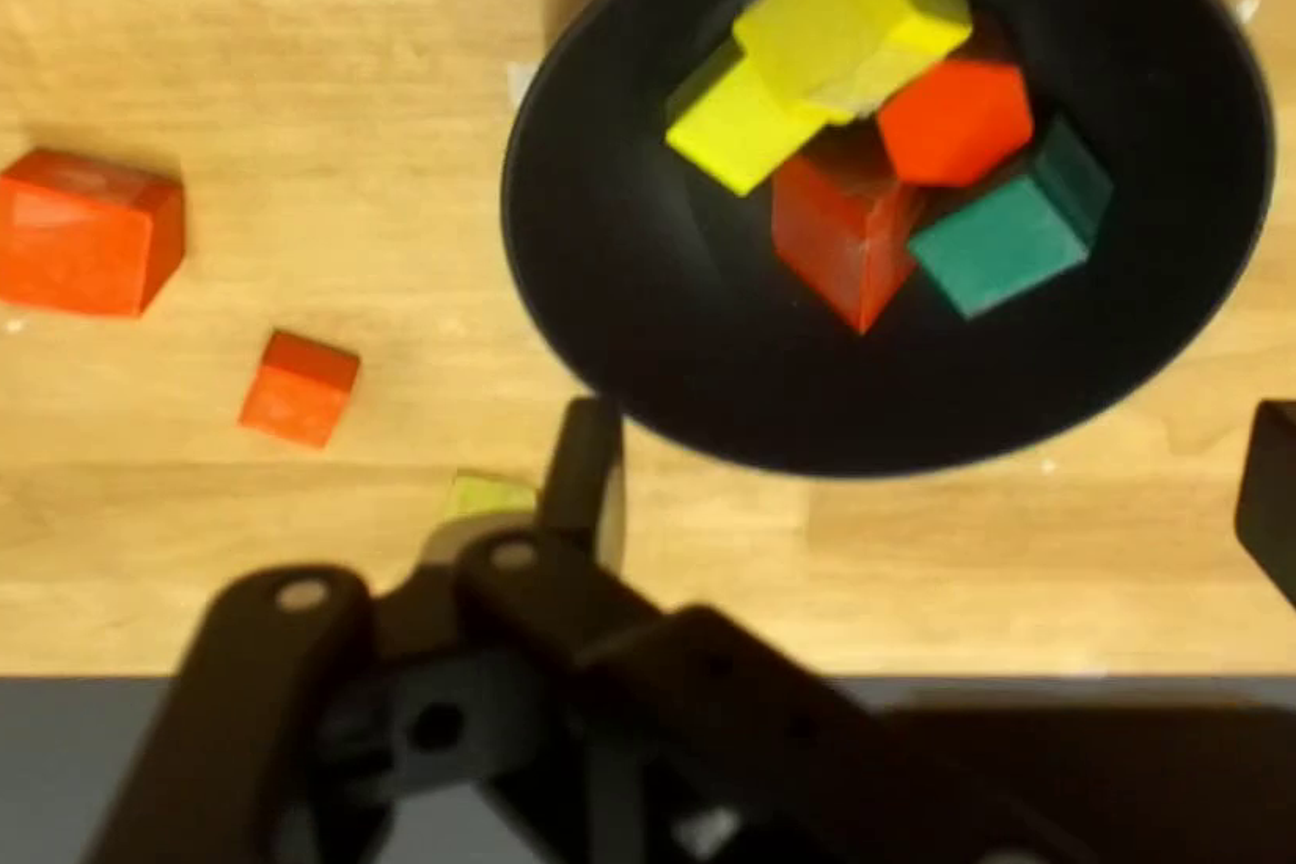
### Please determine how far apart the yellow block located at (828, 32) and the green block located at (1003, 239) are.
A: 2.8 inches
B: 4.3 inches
A

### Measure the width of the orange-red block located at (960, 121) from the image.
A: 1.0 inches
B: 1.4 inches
B

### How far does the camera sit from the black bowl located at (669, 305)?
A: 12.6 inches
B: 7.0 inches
A

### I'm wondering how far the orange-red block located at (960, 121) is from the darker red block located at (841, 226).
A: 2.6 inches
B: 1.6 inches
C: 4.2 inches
B

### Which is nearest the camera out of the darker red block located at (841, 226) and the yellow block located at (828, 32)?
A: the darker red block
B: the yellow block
B

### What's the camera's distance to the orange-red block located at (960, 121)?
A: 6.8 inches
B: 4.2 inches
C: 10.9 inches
C

